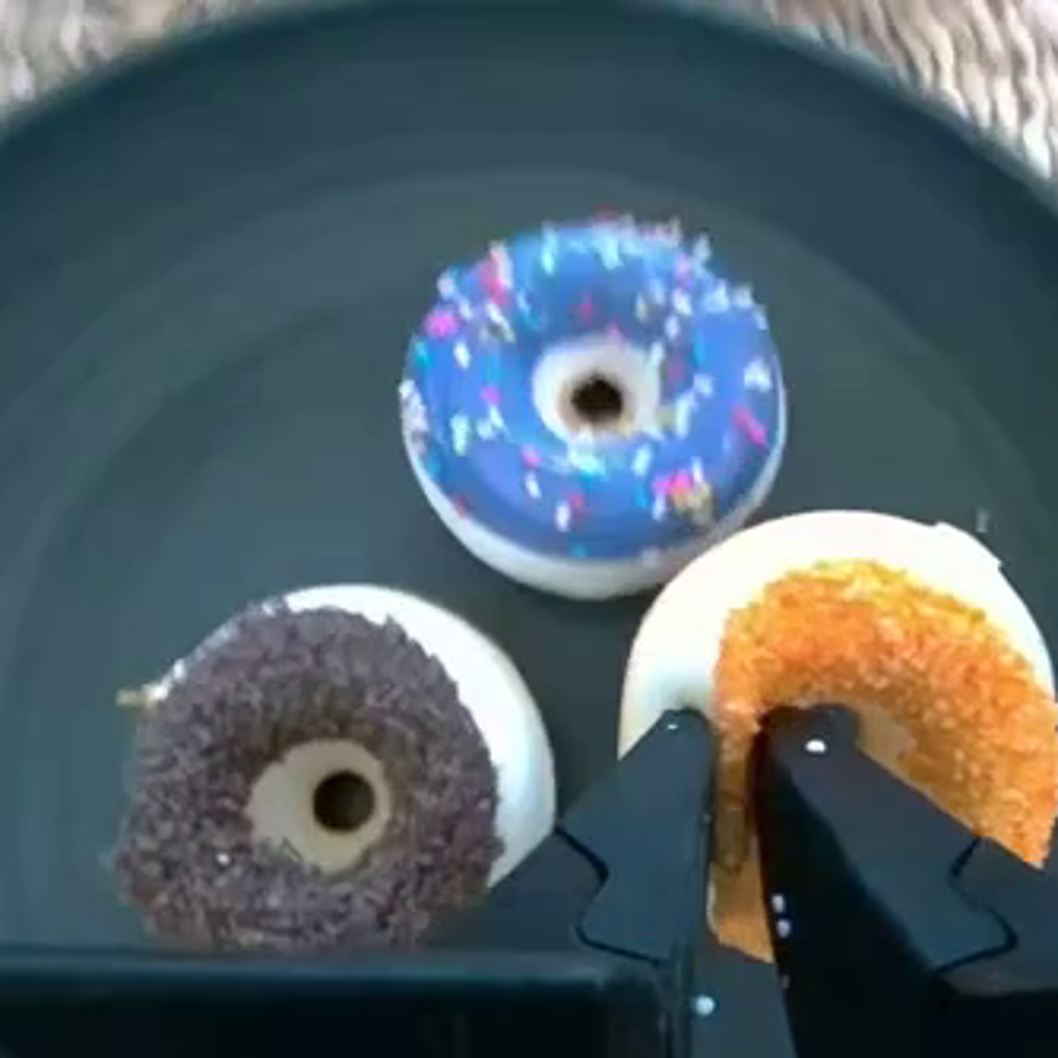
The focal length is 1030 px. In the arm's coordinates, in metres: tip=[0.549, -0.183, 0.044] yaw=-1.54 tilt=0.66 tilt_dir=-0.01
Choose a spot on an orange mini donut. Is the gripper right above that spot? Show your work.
Orange mini donut: pixel (904, 698)
Spot straight below the gripper: (698, 787)
Offset right in the picture ≈ 0.019 m
Offset up in the picture ≈ 0.006 m
Picture right, in the arm's axes = (cos(yaw), sin(yaw)) = (cos(-1.54), sin(-1.54)) = (0.031, -1.000)
Picture up, in the arm's axes = (-sin(yaw), cos(yaw)) = (1.000, 0.031)
Move = offset right × picture right + offset up × picture up = 0.019 × (0.031, -1.000) + 0.006 × (1.000, 0.031) = (0.007, -0.019) m
New position = tip + move = (0.549, -0.183) + (0.007, -0.019) = (0.556, -0.202) m
Length of the move = √(0.007² + (-0.019)²) = 0.02025 m
Lined up (within 0.02 m)? 0.02025 ≥ 0.02, so no
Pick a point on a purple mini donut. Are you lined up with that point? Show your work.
Purple mini donut: pixel (593, 394)
Spot straight below the gripper: (698, 787)
Offset right in the picture ≈ -0.015 m
Offset up in the picture ≈ 0.048 m
Picture right, in the arm's axes = (cos(yaw), sin(yaw)) = (cos(-1.54), sin(-1.54)) = (0.031, -1.000)
Picture up, in the arm's axes = (-sin(yaw), cos(yaw)) = (1.000, 0.031)
Move = offset right × picture right + offset up × picture up = -0.015 × (0.031, -1.000) + 0.048 × (1.000, 0.031) = (0.048, 0.016) m
New position = tip + move = (0.549, -0.183) + (0.048, 0.016) = (0.597, -0.167) m
Length of the move = √(0.048² + 0.016²) = 0.051 m
Lined up (within 0.02 m)? 0.051 ≥ 0.02, so no
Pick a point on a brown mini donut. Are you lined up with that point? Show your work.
Brown mini donut: pixel (318, 777)
Spot straight below the gripper: (698, 787)
Offset right in the picture ≈ -0.045 m
Offset up in the picture ≈ -0.001 m
Picture right, in the arm's axes = (cos(yaw), sin(yaw)) = (cos(-1.54), sin(-1.54)) = (0.031, -1.000)
Picture up, in the arm's axes = (-sin(yaw), cos(yaw)) = (1.000, 0.031)
Move = offset right × picture right + offset up × picture up = -0.045 × (0.031, -1.000) + (-0.001) × (1.000, 0.031) = (-0.002, 0.045) m
New position = tip + move = (0.549, -0.183) + (-0.002, 0.045) = (0.547, -0.138) m
Length of the move = √((-0.002)² + 0.045²) = 0.045 m
Lined up (within 0.02 m)? 0.045 ≥ 0.02, so no
